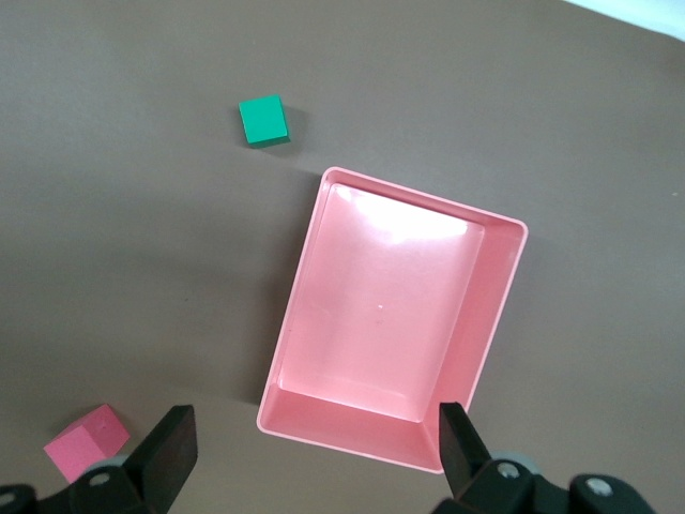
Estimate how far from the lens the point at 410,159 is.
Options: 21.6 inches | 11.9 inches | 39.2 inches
21.6 inches
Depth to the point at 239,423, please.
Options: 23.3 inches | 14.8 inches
23.3 inches
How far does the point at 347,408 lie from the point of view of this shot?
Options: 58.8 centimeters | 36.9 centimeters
58.8 centimeters
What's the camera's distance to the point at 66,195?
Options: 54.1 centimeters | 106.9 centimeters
54.1 centimeters
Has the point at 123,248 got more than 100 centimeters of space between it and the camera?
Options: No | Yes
No
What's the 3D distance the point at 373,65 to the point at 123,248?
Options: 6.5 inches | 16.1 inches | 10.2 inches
16.1 inches
